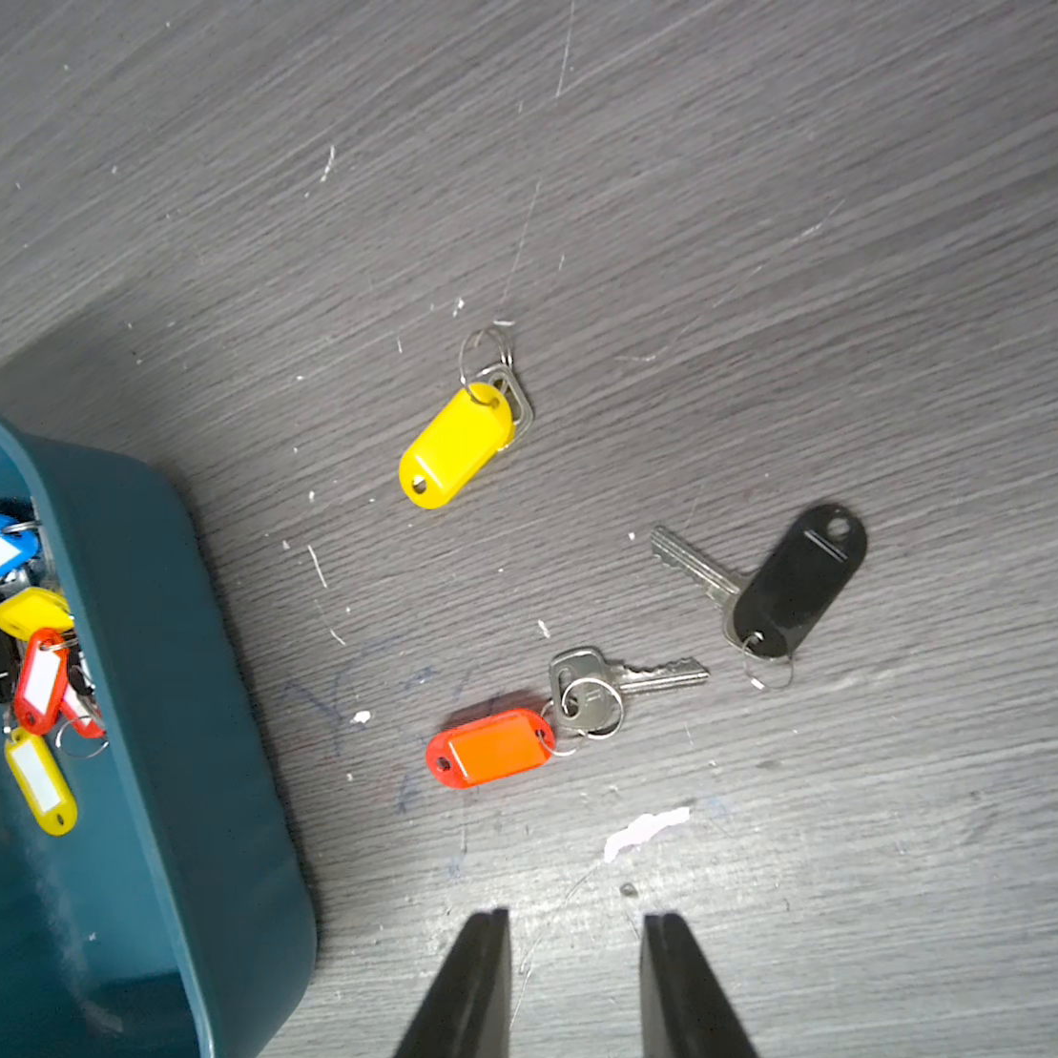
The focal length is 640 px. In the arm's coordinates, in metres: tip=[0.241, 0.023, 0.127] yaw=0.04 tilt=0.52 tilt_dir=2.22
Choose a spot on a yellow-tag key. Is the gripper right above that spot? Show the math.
Yellow-tag key: at (483, 419)
Spot straight below the gripper: (714, 724)
Gap right in the image ≈ -0.077 m
Gap up in the image ≈ 0.094 m
Image right, in the arm's axes = (cos(yaw), sin(yaw)) = (cos(0.04), sin(0.04)) = (0.999, 0.040)
Image up, in the arm's axes = (-sin(yaw), cos(yaw)) = (-0.040, 0.999)
Move = gap right * image right + gap up * image up = -0.077 * (0.999, 0.040) + 0.094 * (-0.040, 0.999) = (-0.081, 0.091) m
Goal = tip + move = (0.241, 0.023) + (-0.081, 0.091) = (0.160, 0.114) m
Length of the move = sqrt((-0.081)^2 + 0.091^2) = 0.122 m
Lined up (within 0.02 m)? 0.122 >= 0.02, so no
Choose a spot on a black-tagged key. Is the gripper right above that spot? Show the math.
Black-tagged key: at (820, 550)
Spot straight below the gripper: (714, 724)
Gap right in the image ≈ 0.031 m
Gap up in the image ≈ 0.054 m
Image right, in the arm's axes = (cos(yaw), sin(yaw)) = (cos(0.04), sin(0.04)) = (0.999, 0.040)
Image up, in the arm's axes = (-sin(yaw), cos(yaw)) = (-0.040, 0.999)
Move = gap right * image right + gap up * image up = 0.031 * (0.999, 0.040) + 0.054 * (-0.040, 0.999) = (0.029, 0.055) m
Goal = tip + move = (0.241, 0.023) + (0.029, 0.055) = (0.270, 0.078) m
Length of the move = sqrt(0.029^2 + 0.055^2) = 0.062 m
Lined up (within 0.02 m)? 0.062 >= 0.02, so no
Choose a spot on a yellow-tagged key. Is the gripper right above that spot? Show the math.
Yellow-tagged key: at (31, 760)
Spot straight below the gripper: (714, 724)
Gap right in the image ≈ -0.296 m
Gap up in the image ≈ -0.035 m
Image right, in the arm's axes = (cos(yaw), sin(yaw)) = (cos(0.04), sin(0.04)) = (0.999, 0.040)
Image up, in the arm's axes = (-sin(yaw), cos(yaw)) = (-0.040, 0.999)
Move = gap right * image right + gap up * image up = -0.296 * (0.999, 0.040) + (-0.035) * (-0.040, 0.999) = (-0.294, -0.047) m
Goal = tip + move = (0.241, 0.023) + (-0.294, -0.047) = (-0.053, -0.024) m
Length of the move = sqrt((-0.294)^2 + (-0.047)^2) = 0.298 m
Lined up (within 0.02 m)? 0.298 >= 0.02, so no
